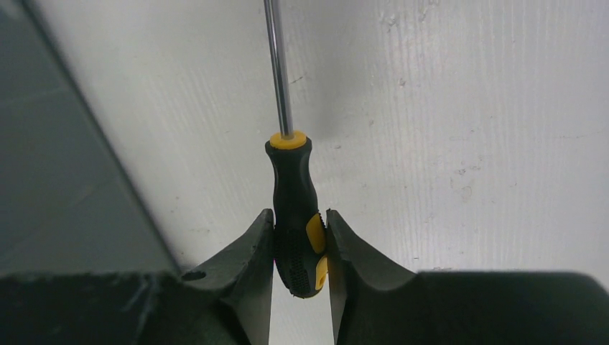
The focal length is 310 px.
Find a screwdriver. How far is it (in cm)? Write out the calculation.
Pixel: (299, 233)
Endpoints: (266, 150), (312, 146)
Apparent span = sqrt((312 - 266)^2 + (150 - 146)^2) = 46 px
Real span ≈ 1.8 cm
Distance from the camera = focal length * real span / apparent span = 310 * 1.8 / 46 = 12.1 cm
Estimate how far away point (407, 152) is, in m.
0.217
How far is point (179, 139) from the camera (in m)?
0.235
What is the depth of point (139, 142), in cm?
24.0
